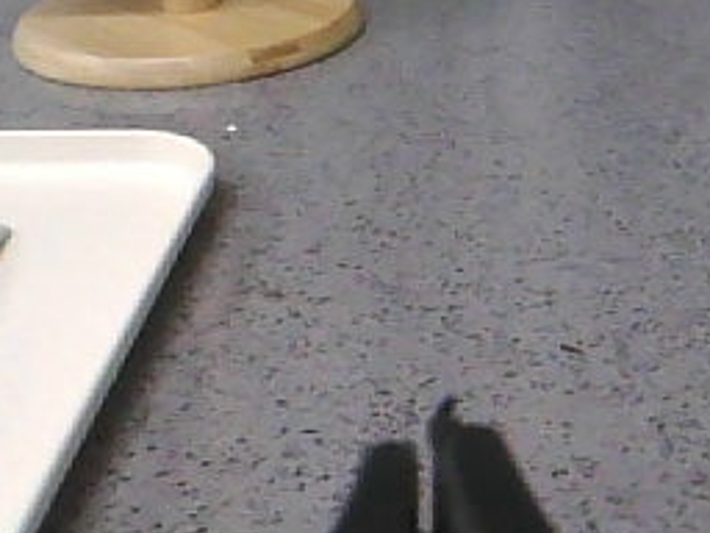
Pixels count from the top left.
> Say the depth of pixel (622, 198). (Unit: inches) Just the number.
16.7
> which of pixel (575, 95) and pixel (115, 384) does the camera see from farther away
pixel (575, 95)
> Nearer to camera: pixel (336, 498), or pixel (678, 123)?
pixel (336, 498)
